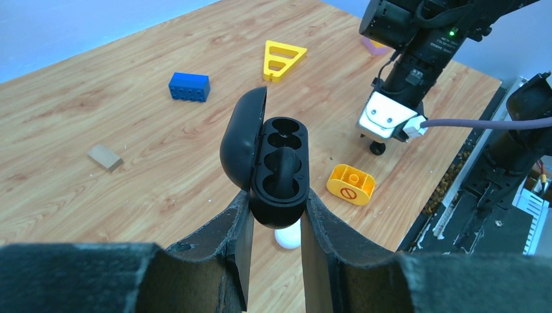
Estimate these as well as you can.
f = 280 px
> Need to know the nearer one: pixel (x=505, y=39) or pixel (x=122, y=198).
pixel (x=122, y=198)
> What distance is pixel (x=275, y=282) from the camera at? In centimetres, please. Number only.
34.0
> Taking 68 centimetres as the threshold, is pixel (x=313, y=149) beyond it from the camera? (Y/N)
N
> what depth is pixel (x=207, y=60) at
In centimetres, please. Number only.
60.2
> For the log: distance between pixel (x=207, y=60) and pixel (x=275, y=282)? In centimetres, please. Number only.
47.0
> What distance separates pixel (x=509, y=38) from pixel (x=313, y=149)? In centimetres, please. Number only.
53.8
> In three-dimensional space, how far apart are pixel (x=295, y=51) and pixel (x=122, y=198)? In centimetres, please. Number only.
45.3
